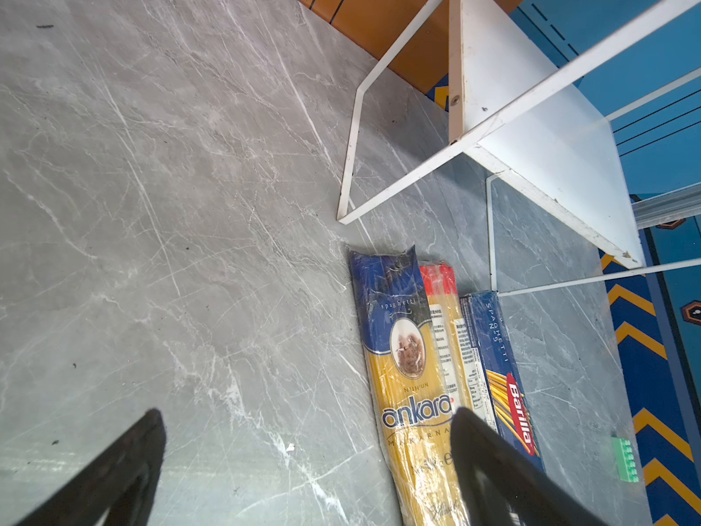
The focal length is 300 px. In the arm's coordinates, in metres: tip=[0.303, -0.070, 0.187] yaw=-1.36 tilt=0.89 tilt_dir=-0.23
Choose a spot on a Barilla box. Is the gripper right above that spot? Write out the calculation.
Barilla box: pixel (505, 413)
Going straight down, the gripper lands at: (205, 389)
Gap right in the picture ≈ 0.331 m
Gap up in the picture ≈ -0.036 m
Picture right, in the arm's axes = (cos(yaw), sin(yaw)) = (cos(-1.36), sin(-1.36)) = (0.209, -0.978)
Picture up, in the arm's axes = (-sin(yaw), cos(yaw)) = (0.978, 0.209)
Move = gap right × picture right + gap up × picture up = 0.331 × (0.209, -0.978) + (-0.036) × (0.978, 0.209) = (0.034, -0.331) m
New position = tip + move = (0.303, -0.070) + (0.034, -0.331) = (0.337, -0.401) m
Distance to move = √(0.034² + (-0.331)²) = 0.333 m
Lined up (within 0.02 m)? 0.333 ≥ 0.02, so no
